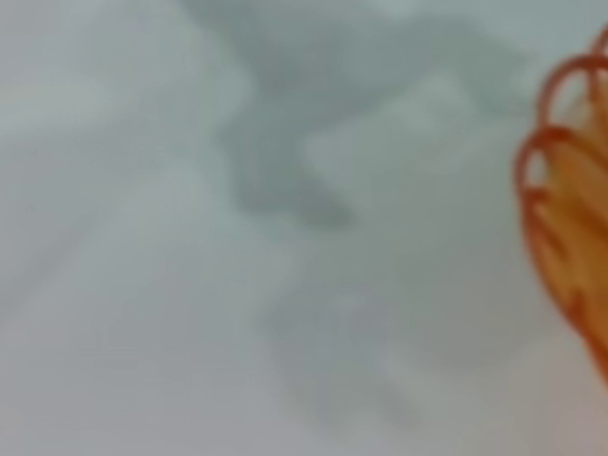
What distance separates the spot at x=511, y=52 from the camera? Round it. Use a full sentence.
The spot at x=511, y=52 appears at a camera distance of 0.49 m.
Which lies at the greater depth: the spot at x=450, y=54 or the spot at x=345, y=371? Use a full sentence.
Depth comparison of the spot at x=450, y=54 and the spot at x=345, y=371: the farther is the spot at x=450, y=54.
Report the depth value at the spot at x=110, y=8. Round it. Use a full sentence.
The range from the camera to the spot at x=110, y=8 is 0.58 m.
